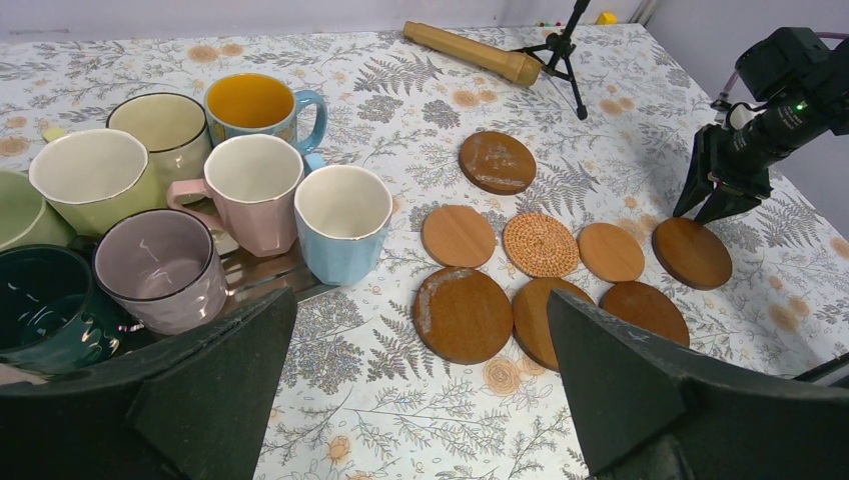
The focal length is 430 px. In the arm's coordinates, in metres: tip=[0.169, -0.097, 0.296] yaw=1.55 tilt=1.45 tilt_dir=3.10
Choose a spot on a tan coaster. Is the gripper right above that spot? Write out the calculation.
Tan coaster: at (541, 247)
Spot straight below the gripper: (363, 437)
Offset right in the image ≈ 0.201 m
Offset up in the image ≈ 0.224 m
Image right, in the arm's axes = (cos(yaw), sin(yaw)) = (cos(1.55), sin(1.55)) = (0.021, 1.000)
Image up, in the arm's axes = (-sin(yaw), cos(yaw)) = (-1.000, 0.021)
Move = offset right × image right + offset up × image up = 0.201 × (0.021, 1.000) + 0.224 × (-1.000, 0.021) = (-0.220, 0.206) m
New position = tip + move = (0.169, -0.097) + (-0.220, 0.206) = (-0.051, 0.109) m
Length of the move = √((-0.220)² + 0.206²) = 0.301 m
Lined up (within 0.02 m)? 0.301 ≥ 0.02, so no
